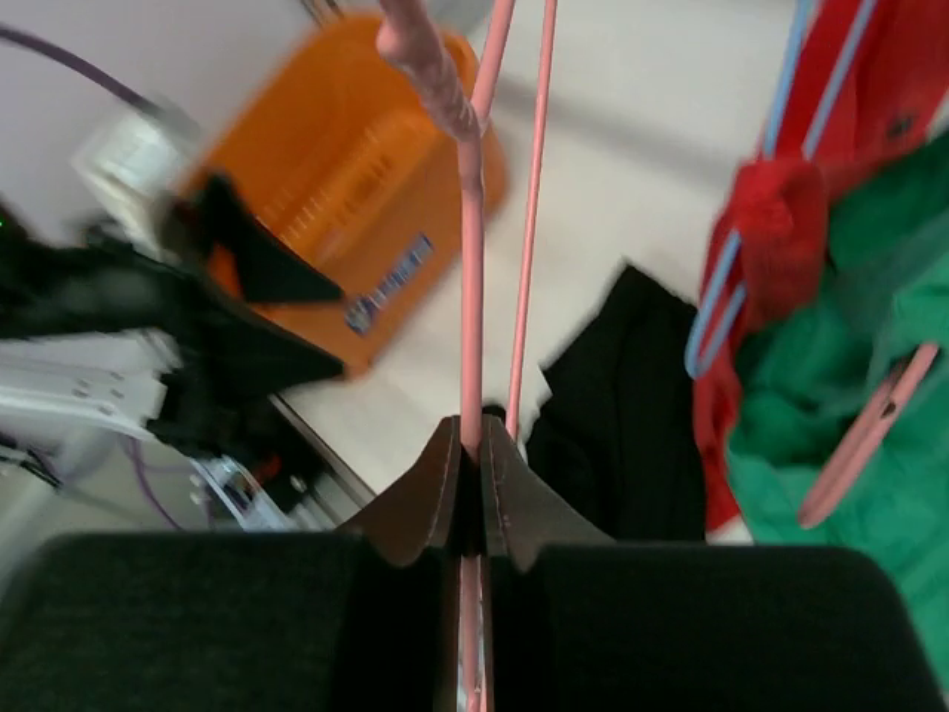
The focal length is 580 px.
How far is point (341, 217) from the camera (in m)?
0.741
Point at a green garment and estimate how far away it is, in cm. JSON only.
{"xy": [816, 367], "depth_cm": 36.9}
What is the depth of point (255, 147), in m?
0.675
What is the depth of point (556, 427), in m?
0.516
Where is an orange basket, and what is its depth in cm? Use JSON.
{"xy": [337, 162], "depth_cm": 75.6}
